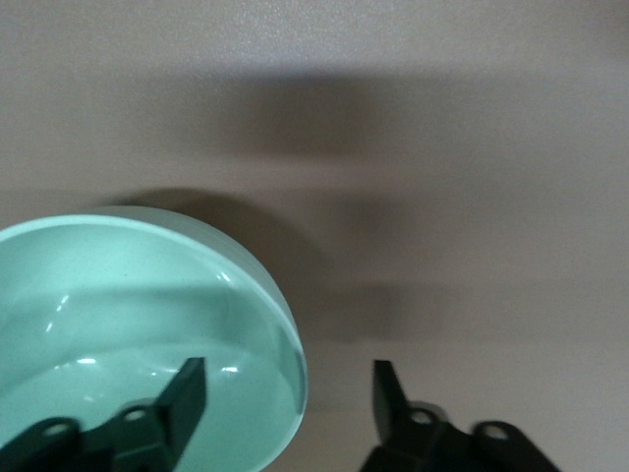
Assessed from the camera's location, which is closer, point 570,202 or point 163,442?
point 163,442

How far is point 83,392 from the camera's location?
17.0 centimetres

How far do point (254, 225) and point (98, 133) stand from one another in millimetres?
74

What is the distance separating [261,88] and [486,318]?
0.153 m

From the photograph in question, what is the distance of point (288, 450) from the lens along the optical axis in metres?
0.232

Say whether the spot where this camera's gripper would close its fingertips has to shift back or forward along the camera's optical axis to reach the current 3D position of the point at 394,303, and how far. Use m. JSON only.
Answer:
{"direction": "forward", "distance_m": 0.025}

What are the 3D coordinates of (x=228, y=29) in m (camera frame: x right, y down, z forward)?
(-0.033, -0.078, 0.141)

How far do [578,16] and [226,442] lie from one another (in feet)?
0.723

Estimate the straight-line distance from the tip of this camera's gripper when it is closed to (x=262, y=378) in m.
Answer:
0.016

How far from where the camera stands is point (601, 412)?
8.59 inches

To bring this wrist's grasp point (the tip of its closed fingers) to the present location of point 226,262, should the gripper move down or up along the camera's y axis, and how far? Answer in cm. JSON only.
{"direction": "up", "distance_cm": 5.2}

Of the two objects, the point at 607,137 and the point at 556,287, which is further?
the point at 556,287

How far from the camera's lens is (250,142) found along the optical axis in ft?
0.517

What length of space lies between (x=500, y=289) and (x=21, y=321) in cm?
21.2

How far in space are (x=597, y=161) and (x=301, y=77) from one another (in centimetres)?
13.0

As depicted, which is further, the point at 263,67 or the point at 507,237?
the point at 507,237

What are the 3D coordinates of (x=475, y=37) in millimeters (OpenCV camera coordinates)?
(60, -75, 142)

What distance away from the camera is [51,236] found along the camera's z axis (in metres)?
0.143

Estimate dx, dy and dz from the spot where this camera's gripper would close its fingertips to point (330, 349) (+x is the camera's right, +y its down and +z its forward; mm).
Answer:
(18, -1, 37)

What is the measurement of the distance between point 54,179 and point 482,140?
0.602 ft

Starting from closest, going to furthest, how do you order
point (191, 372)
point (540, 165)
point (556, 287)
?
point (191, 372) → point (540, 165) → point (556, 287)

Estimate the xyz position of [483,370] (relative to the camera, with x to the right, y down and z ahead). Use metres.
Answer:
(0.090, 0.072, 0.206)

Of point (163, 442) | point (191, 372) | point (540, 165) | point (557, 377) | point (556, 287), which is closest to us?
point (163, 442)

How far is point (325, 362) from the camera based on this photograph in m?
0.204

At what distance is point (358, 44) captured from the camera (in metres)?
0.143

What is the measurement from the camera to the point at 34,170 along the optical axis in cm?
16.2

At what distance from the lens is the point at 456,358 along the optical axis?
0.203 m
